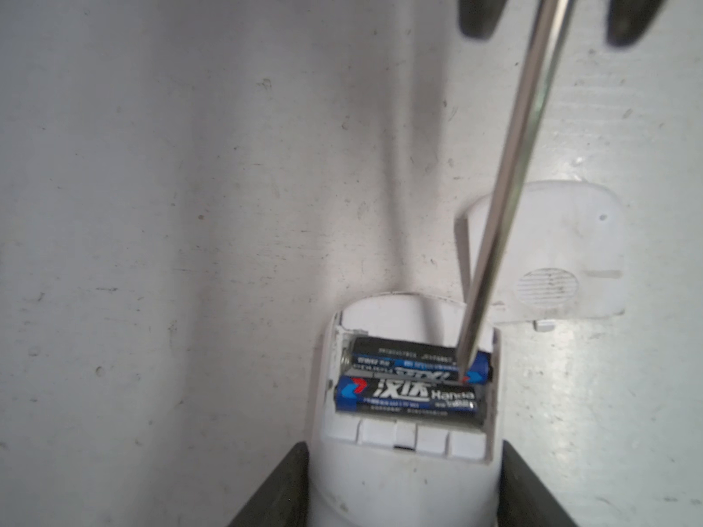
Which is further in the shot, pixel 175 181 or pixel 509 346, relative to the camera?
pixel 175 181

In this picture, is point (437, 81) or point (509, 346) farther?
point (437, 81)

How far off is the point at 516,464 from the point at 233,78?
162 millimetres

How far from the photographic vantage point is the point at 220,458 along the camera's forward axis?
0.357 feet

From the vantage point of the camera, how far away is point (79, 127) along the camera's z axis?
14.6cm

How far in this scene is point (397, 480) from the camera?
0.248 feet

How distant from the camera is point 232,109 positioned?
131 millimetres

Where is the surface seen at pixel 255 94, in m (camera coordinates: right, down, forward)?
(-0.037, -0.062, 0.130)

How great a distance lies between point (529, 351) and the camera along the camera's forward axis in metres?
0.09

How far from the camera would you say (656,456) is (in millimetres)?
76

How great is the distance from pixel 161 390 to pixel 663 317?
178 mm

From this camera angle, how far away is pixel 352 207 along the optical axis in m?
0.11

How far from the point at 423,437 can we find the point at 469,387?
18 mm

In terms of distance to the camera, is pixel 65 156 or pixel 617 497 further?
pixel 65 156

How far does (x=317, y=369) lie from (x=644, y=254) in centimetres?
11.8

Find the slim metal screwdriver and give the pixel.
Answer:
(509, 182)

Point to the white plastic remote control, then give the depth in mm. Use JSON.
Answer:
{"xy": [402, 483], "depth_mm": 75}

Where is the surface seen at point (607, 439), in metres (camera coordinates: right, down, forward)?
(0.082, 0.053, 0.080)

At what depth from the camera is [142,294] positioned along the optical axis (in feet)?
0.42
